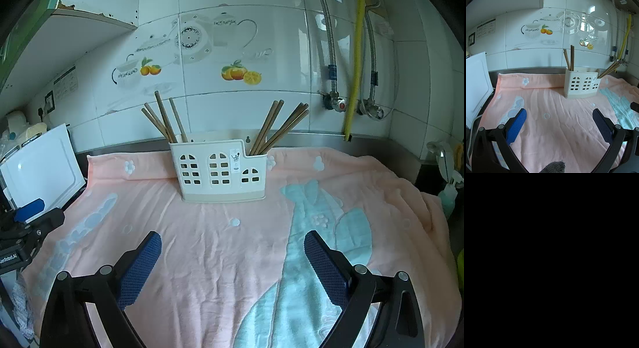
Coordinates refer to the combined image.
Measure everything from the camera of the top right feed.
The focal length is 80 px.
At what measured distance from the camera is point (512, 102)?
360 mm

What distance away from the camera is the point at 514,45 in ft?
1.234

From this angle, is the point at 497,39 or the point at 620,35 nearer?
the point at 497,39

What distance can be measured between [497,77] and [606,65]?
759mm

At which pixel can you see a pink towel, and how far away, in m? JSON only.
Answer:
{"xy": [553, 120], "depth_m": 0.283}

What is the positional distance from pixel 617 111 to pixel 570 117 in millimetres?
246

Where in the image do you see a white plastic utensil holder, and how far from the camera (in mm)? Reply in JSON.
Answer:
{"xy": [581, 85], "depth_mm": 365}

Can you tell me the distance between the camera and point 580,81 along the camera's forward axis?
1.164ft

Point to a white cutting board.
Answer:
[468, 90]

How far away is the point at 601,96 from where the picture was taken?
1.362 feet

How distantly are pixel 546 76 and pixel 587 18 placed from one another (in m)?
0.435

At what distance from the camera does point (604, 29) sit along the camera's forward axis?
0.360 m

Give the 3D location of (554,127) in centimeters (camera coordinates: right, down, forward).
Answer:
(0.3, 13.9, 25.6)

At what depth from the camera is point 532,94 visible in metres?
0.413

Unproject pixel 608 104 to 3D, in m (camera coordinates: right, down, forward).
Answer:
(0.286, 0.094, 0.349)

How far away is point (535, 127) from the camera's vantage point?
0.251m

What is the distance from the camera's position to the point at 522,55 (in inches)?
16.29

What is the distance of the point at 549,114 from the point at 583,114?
139mm

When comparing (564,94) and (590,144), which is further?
(564,94)

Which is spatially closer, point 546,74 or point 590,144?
point 590,144
